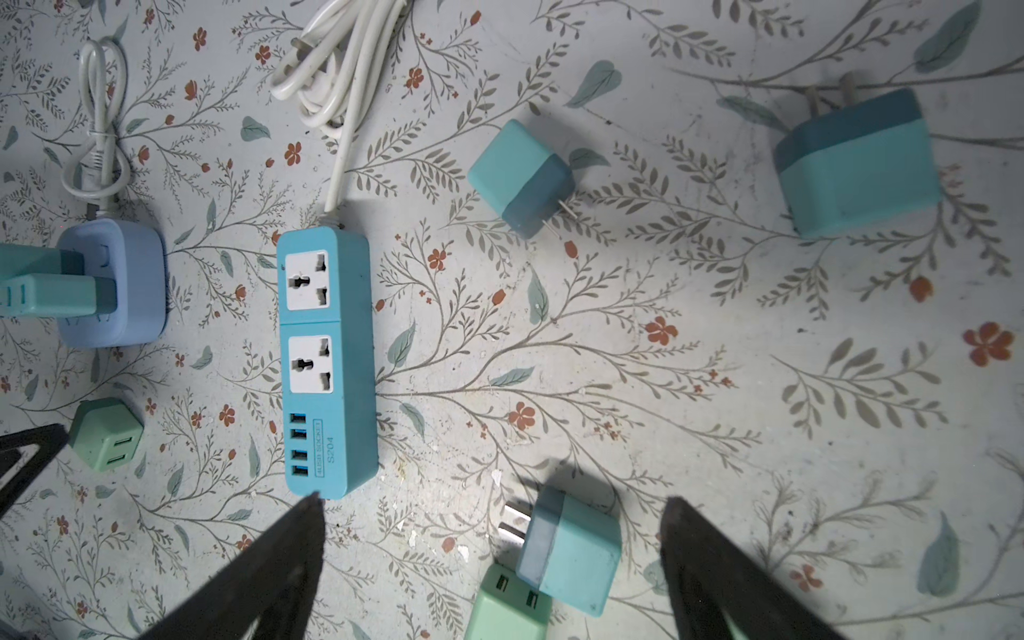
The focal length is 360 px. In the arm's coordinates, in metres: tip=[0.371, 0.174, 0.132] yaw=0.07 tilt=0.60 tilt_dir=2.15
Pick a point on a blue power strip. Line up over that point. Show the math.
Blue power strip: pixel (325, 305)
Going straight down, the gripper lands at: (554, 413)
Offset right in the picture ~ -0.136 m
Offset up in the picture ~ 0.060 m
Picture right, in the arm's axes = (cos(yaw), sin(yaw)) = (cos(0.07), sin(0.07)) = (0.998, 0.070)
Picture up, in the arm's axes = (-sin(yaw), cos(yaw)) = (-0.070, 0.998)
Move = offset right * picture right + offset up * picture up = -0.136 * (0.998, 0.070) + 0.060 * (-0.070, 0.998) = (-0.140, 0.050) m
Target = tip + move = (0.371, 0.174) + (-0.140, 0.050) = (0.231, 0.224) m
Length of the move = sqrt((-0.140)**2 + 0.050**2) = 0.149 m
Lined up to begin with (within 0.02 m)? 0.149 >= 0.02, so no
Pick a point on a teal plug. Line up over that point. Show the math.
Teal plug: pixel (570, 554)
Going straight down, the gripper lands at: (554, 413)
Offset right in the picture ~ 0.011 m
Offset up in the picture ~ -0.059 m
Picture right, in the arm's axes = (cos(yaw), sin(yaw)) = (cos(0.07), sin(0.07)) = (0.998, 0.070)
Picture up, in the arm's axes = (-sin(yaw), cos(yaw)) = (-0.070, 0.998)
Move = offset right * picture right + offset up * picture up = 0.011 * (0.998, 0.070) + (-0.059) * (-0.070, 0.998) = (0.015, -0.058) m
Target = tip + move = (0.371, 0.174) + (0.015, -0.058) = (0.386, 0.116) m
Length of the move = sqrt(0.015**2 + (-0.058)**2) = 0.060 m
Lined up to begin with (within 0.02 m)? 0.060 >= 0.02, so no
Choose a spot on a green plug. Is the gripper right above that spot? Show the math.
Green plug: pixel (104, 436)
Going straight down, the gripper lands at: (554, 413)
Offset right in the picture ~ -0.369 m
Offset up in the picture ~ -0.037 m
Picture right, in the arm's axes = (cos(yaw), sin(yaw)) = (cos(0.07), sin(0.07)) = (0.998, 0.070)
Picture up, in the arm's axes = (-sin(yaw), cos(yaw)) = (-0.070, 0.998)
Move = offset right * picture right + offset up * picture up = -0.369 * (0.998, 0.070) + (-0.037) * (-0.070, 0.998) = (-0.366, -0.063) m
Target = tip + move = (0.371, 0.174) + (-0.366, -0.063) = (0.005, 0.111) m
Length of the move = sqrt((-0.366)**2 + (-0.063)**2) = 0.371 m
Lined up (within 0.02 m)? 0.371 >= 0.02, so no
